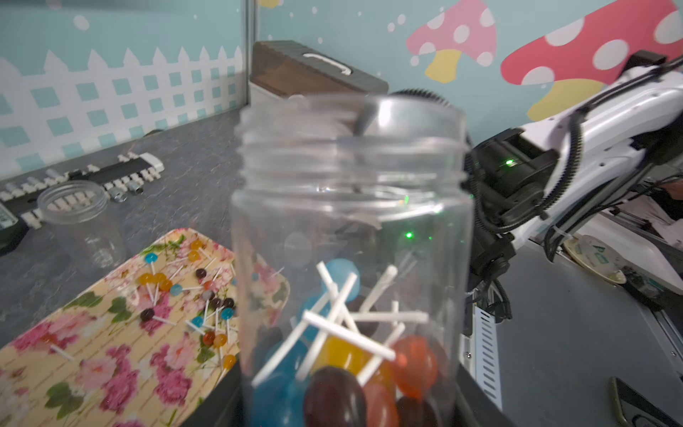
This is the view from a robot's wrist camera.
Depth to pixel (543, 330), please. Around 45.2 cm
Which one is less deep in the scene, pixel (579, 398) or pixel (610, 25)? Pixel (579, 398)
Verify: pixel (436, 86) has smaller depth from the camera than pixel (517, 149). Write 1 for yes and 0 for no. 0
